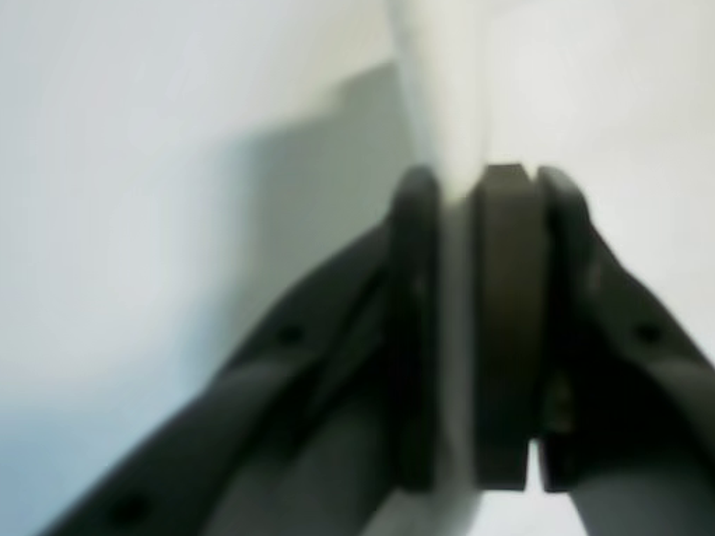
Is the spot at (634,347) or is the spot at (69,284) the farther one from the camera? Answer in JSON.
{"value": "spot at (69,284)"}
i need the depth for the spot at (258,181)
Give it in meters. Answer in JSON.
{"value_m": 0.17}
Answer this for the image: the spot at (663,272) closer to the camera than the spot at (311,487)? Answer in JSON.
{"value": false}
